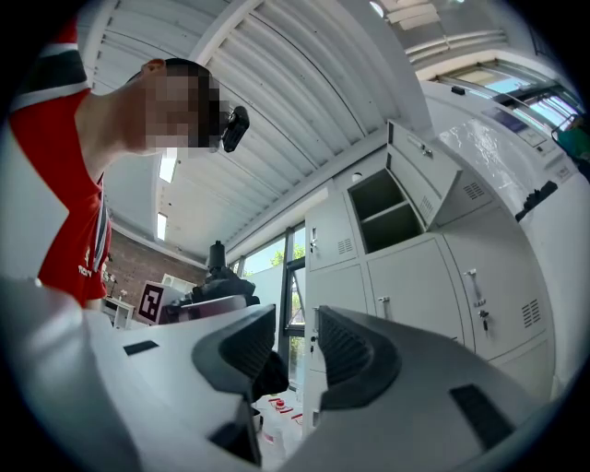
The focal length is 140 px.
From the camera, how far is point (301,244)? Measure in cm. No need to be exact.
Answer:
Its depth is about 206 cm.
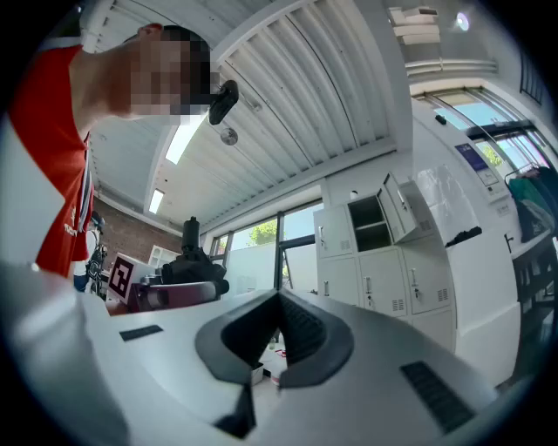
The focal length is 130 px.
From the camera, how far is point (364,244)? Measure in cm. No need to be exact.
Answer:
Its depth is about 111 cm.
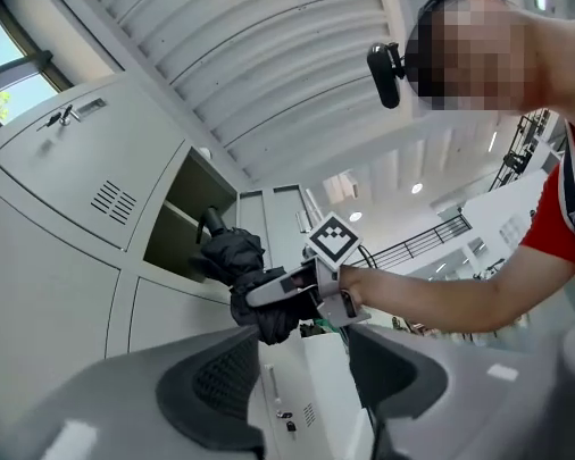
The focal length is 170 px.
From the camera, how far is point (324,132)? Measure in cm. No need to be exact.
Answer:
Its depth is about 160 cm.
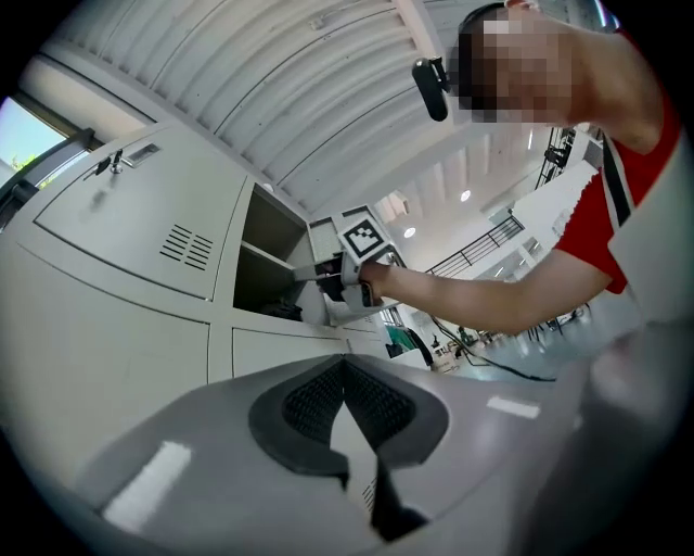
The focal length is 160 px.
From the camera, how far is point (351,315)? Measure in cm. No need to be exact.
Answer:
Its depth is about 41 cm.
